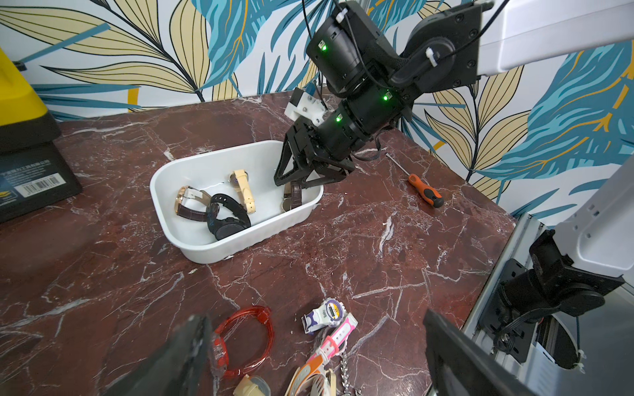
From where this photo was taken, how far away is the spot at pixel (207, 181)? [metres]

0.399

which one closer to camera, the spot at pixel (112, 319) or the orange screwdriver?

spot at pixel (112, 319)

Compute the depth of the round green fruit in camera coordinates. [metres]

no round green fruit in this image

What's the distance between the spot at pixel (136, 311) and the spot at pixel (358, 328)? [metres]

0.289

